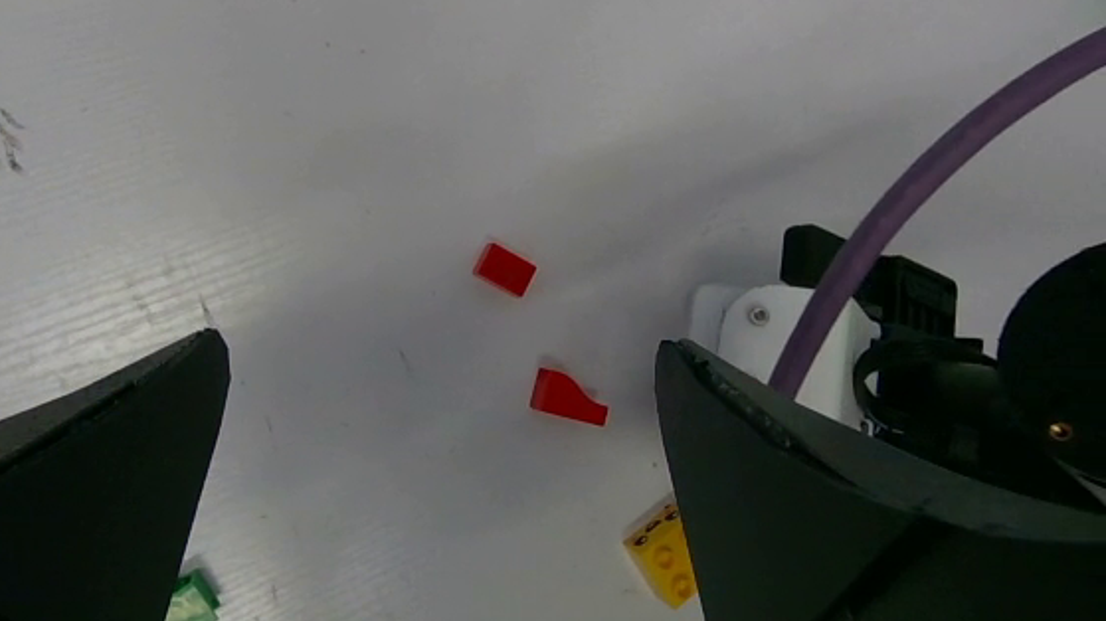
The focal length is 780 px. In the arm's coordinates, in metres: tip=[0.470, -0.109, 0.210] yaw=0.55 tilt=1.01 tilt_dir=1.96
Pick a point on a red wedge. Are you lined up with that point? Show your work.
Red wedge: pixel (568, 398)
Where the gripper would land if lowered vertically: (352, 343)
Error right in the picture ≈ 0.097 m
Error up in the picture ≈ -0.024 m
Picture right, in the arm's axes = (cos(yaw), sin(yaw)) = (cos(0.55), sin(0.55)) = (0.853, 0.523)
Picture up, in the arm's axes = (-sin(yaw), cos(yaw)) = (-0.523, 0.853)
Move = error right × picture right + error up × picture up = 0.097 × (0.853, 0.523) + (-0.024) × (-0.523, 0.853) = (0.095, 0.030) m
New position = tip + move = (0.470, -0.109) + (0.095, 0.030) = (0.565, -0.079) m
Distance to move = √(0.095² + 0.030²) = 0.100 m
Lined up (within 0.02 m)? 0.100 ≥ 0.02, so no
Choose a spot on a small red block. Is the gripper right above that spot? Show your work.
Small red block: pixel (505, 267)
Where the gripper would land if lowered vertically: (352, 343)
Error right in the picture ≈ 0.067 m
Error up in the picture ≈ 0.035 m
Picture right, in the arm's axes = (cos(yaw), sin(yaw)) = (cos(0.55), sin(0.55)) = (0.853, 0.523)
Picture up, in the arm's axes = (-sin(yaw), cos(yaw)) = (-0.523, 0.853)
Move = error right × picture right + error up × picture up = 0.067 × (0.853, 0.523) + 0.035 × (-0.523, 0.853) = (0.039, 0.065) m
New position = tip + move = (0.470, -0.109) + (0.039, 0.065) = (0.509, -0.044) m
Distance to move = √(0.039² + 0.065²) = 0.076 m
Lined up (within 0.02 m)? 0.076 ≥ 0.02, so no
